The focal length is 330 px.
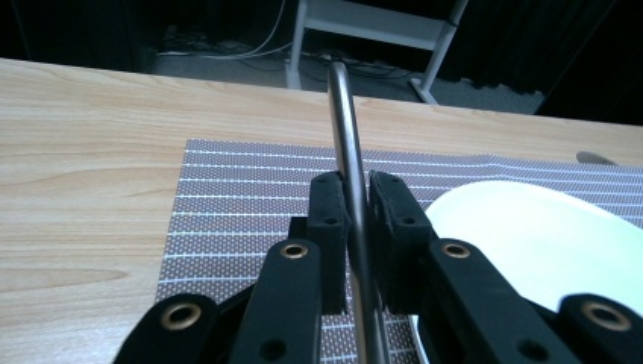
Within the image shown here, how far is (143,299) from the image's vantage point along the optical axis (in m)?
0.135

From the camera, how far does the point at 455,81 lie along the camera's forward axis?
203.6 cm

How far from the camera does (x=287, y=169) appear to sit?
0.210 metres

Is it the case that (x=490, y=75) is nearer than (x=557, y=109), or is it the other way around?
(x=557, y=109)

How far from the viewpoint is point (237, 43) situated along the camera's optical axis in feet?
5.610

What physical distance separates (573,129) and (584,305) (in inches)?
14.87

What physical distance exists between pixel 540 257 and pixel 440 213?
0.225 ft

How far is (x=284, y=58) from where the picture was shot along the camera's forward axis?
1726mm

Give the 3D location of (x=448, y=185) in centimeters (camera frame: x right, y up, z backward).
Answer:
(8.9, -0.2, -23.2)

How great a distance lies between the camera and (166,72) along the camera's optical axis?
140.3 centimetres

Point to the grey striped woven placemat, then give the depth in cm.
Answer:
[243,205], 18.2 cm

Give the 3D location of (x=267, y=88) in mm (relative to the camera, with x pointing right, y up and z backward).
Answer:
(-46, 80, -278)

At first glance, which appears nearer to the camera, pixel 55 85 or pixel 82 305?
pixel 82 305

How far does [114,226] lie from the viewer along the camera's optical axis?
6.14 inches

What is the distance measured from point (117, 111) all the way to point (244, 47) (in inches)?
65.25

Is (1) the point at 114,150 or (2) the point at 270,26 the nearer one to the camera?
(1) the point at 114,150

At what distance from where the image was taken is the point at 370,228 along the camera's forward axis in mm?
96

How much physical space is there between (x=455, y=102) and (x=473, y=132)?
1.687m
